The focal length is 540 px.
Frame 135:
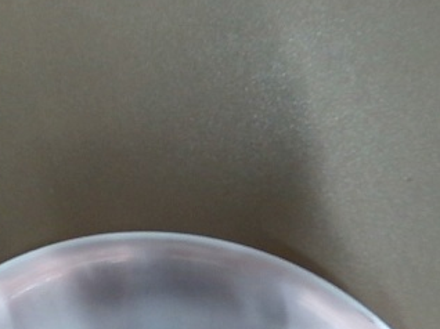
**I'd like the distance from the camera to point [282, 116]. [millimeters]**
161

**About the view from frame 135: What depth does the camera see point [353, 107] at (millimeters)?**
161

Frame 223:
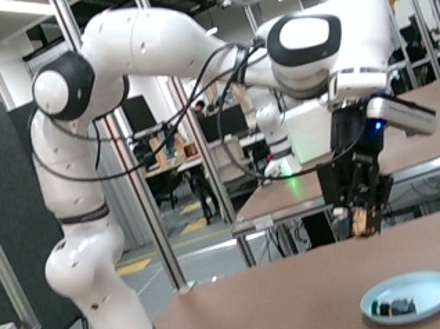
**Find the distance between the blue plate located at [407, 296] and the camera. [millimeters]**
1097

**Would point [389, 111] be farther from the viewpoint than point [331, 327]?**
No

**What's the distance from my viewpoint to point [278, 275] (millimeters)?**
1516

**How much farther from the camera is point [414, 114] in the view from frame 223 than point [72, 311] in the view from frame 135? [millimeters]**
607

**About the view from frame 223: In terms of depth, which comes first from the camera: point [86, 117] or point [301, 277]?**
point [86, 117]

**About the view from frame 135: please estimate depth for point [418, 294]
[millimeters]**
162

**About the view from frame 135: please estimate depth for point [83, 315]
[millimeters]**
157

